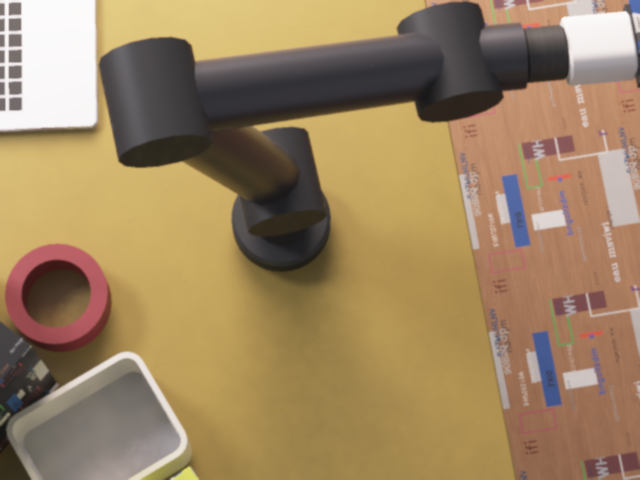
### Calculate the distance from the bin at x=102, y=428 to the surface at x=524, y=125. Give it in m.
The distance of the bin at x=102, y=428 from the surface at x=524, y=125 is about 1.07 m.

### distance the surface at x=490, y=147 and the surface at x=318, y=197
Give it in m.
Taking depth into account, the surface at x=490, y=147 and the surface at x=318, y=197 are 1.01 m apart.

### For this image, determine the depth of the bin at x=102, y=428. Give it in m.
The estimated depth of the bin at x=102, y=428 from the camera is 2.29 m.

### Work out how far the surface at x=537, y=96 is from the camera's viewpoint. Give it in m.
Looking through the camera, the surface at x=537, y=96 is about 3.14 m away.

